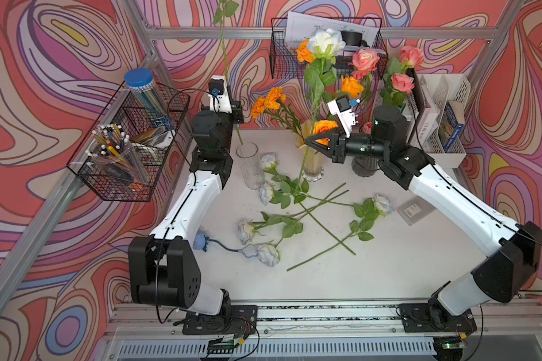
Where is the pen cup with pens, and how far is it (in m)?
(114, 154), 0.604 m
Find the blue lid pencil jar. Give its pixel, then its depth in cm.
(141, 83), 71.2 cm
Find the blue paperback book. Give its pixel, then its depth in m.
(450, 129), 1.025 m
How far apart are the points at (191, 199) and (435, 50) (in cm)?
96.5
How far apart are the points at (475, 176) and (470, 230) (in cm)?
71.2
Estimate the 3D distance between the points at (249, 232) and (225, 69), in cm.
62.2
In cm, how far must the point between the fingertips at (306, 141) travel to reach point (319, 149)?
4.2
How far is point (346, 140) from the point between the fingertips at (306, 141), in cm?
10.5
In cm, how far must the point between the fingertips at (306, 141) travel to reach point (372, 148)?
16.1
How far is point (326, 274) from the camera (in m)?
0.83
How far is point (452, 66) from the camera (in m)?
1.03
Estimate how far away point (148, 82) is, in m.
0.72
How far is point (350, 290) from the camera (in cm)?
85.0
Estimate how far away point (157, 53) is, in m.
0.95
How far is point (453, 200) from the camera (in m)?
0.48
